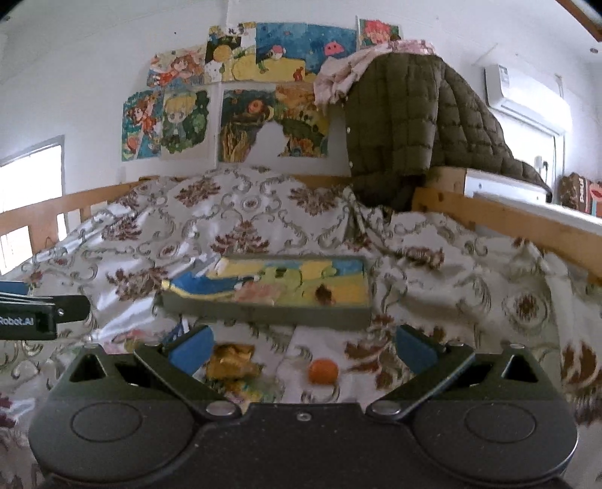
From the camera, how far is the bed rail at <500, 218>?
18.1 inches
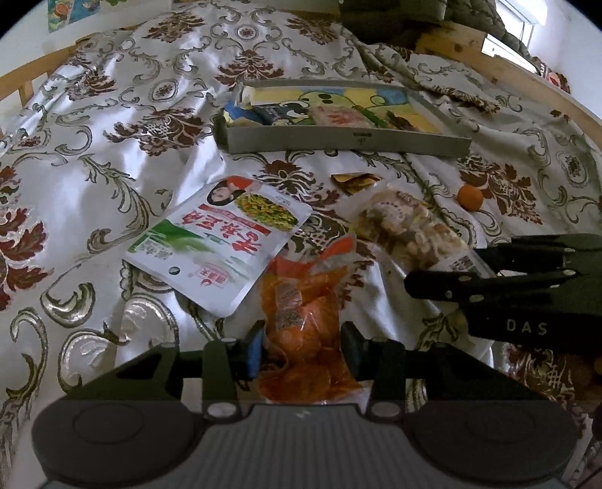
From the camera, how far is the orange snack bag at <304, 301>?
5.7 inches
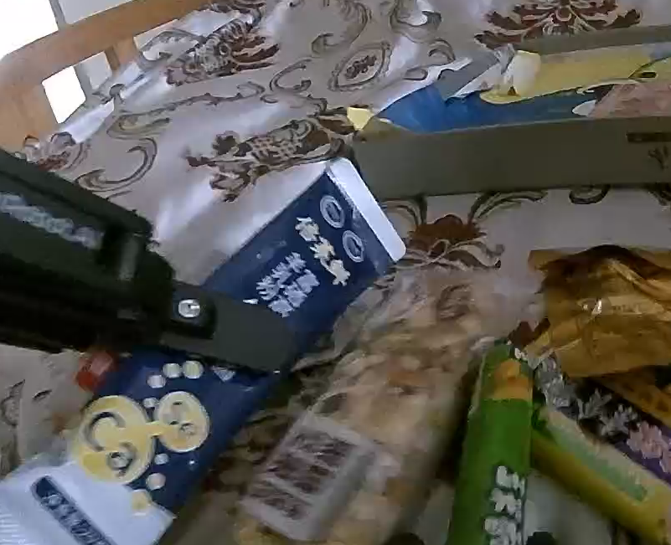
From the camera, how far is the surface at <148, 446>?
6.0 inches
